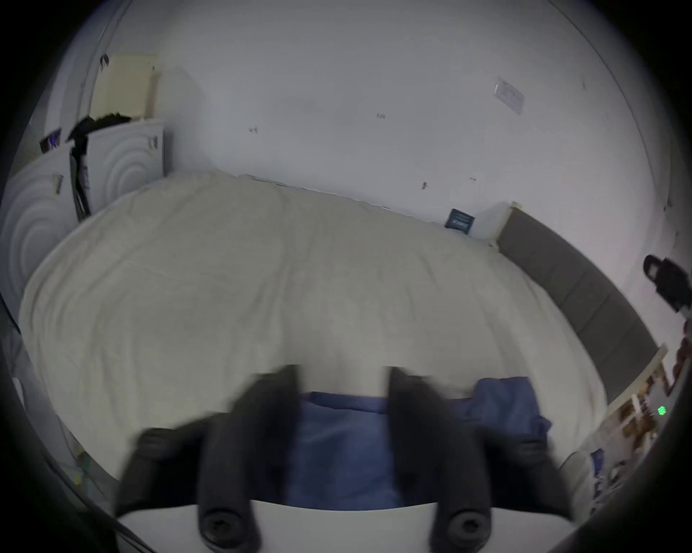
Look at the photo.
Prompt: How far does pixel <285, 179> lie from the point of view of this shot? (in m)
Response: Approximately 1.013 m.

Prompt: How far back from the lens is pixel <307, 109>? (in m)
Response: Approximately 0.793 m.

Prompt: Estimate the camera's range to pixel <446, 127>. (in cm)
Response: Approximately 80.6 cm.

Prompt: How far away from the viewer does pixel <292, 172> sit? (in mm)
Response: Approximately 993 mm.

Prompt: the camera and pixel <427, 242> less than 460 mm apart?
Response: No.

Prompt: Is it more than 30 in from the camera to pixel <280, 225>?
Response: No.

